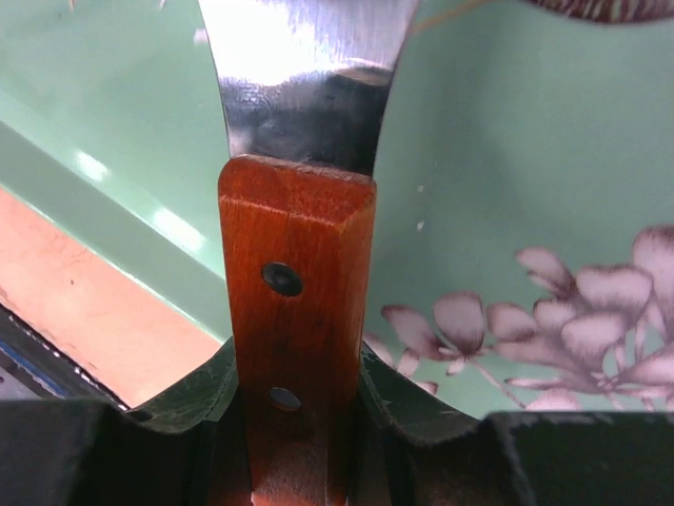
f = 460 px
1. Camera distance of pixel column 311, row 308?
Estimated at 0.08 meters.
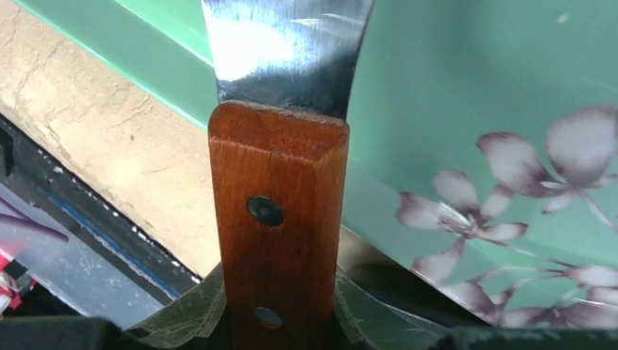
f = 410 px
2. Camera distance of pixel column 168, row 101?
Estimated at 0.14 meters.
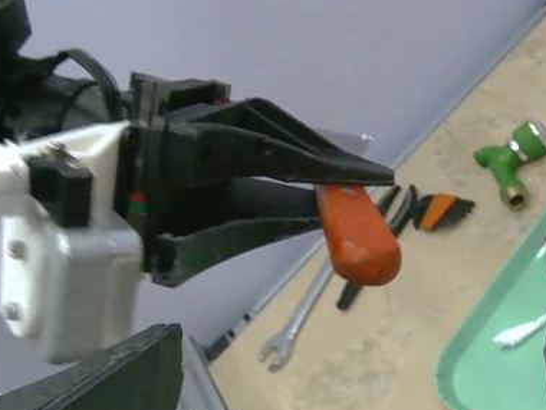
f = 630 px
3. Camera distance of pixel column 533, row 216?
Estimated at 0.60 meters.
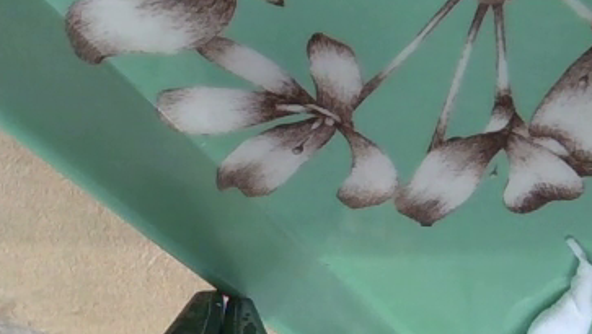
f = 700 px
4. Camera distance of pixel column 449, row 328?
Estimated at 0.19 meters.
